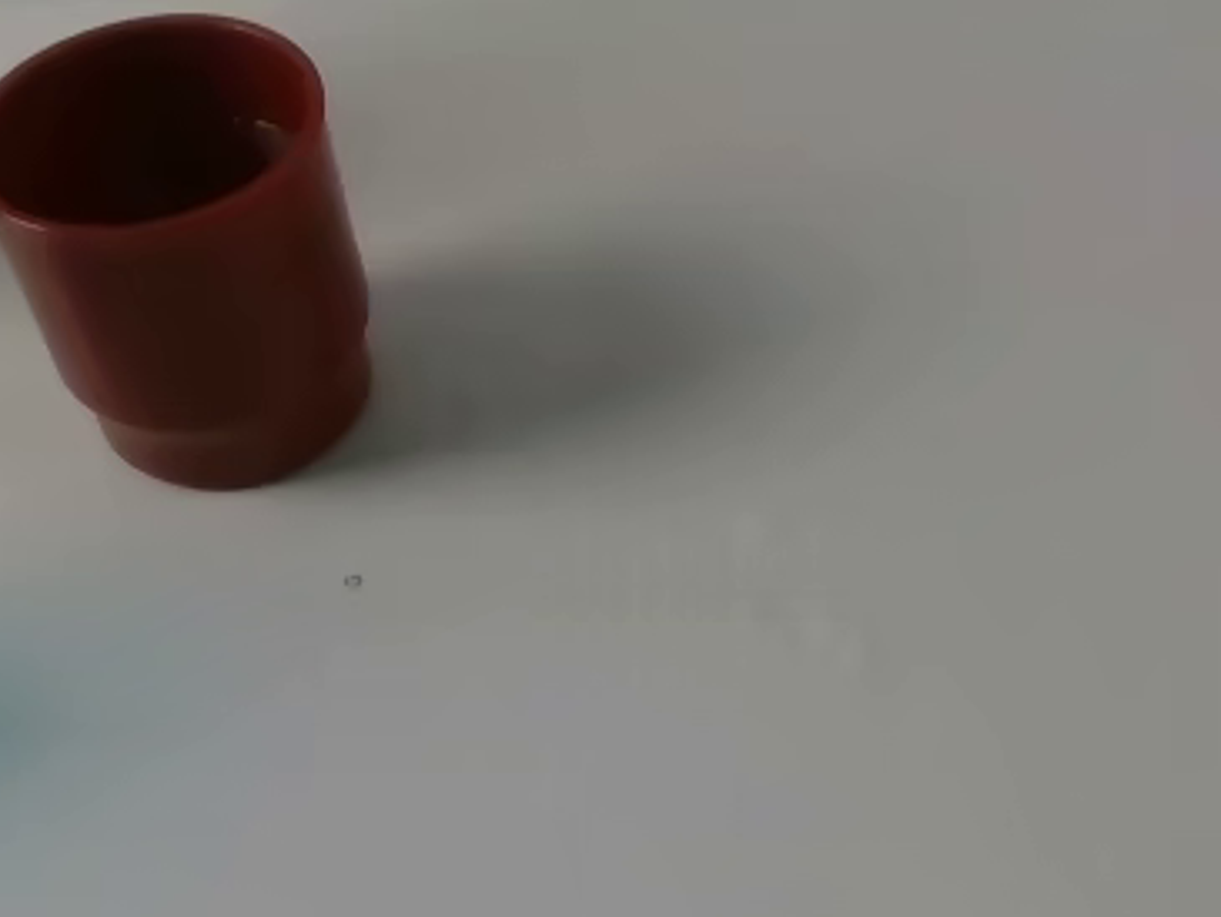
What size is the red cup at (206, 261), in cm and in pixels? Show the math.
Real size ≈ 11.3 cm
Edges: (95, 30), (305, 464)
Size in the image = √((305 - 95)² + (464 - 30)²) = 482 px
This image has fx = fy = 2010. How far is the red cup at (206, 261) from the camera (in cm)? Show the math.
Distance = focal length × real size / size in the image = 2010 × 11.3 / 482 = 47.1 cm
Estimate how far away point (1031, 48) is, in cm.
61.4
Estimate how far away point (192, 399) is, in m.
0.477
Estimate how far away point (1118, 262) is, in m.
0.547
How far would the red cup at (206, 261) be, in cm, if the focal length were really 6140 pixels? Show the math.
Distance = focal length × real size / size in the image = 6140 × 11.3 / 482 = 143.9 cm
